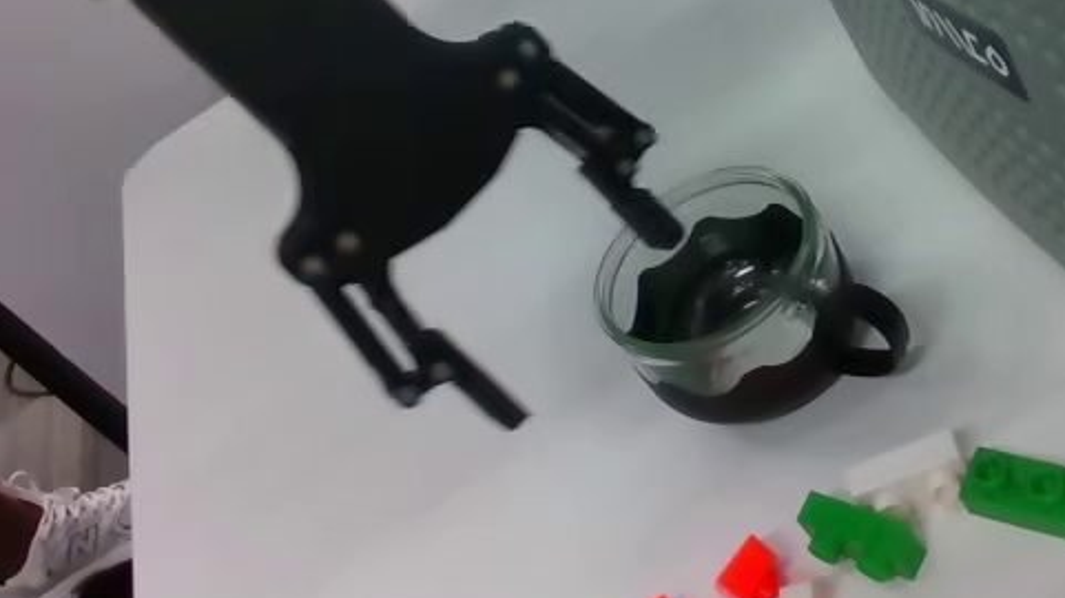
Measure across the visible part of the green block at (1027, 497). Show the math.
Physical size ≈ 1.7 cm
Opposite edges: (1021, 525), (1037, 460)
Size in the image = √((1037 - 1021)² + (525 - 460)²) = 67 px
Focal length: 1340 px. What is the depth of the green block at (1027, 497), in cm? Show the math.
Depth = focal length × physical size / size in the image = 1340 × 1.7 / 67 = 34.0 cm
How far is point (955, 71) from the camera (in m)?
0.362
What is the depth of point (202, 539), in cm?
49.6
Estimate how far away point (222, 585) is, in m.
0.473
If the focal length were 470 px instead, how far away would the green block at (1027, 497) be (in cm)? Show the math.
Depth = focal length × physical size / size in the image = 470 × 1.7 / 67 = 11.9 cm
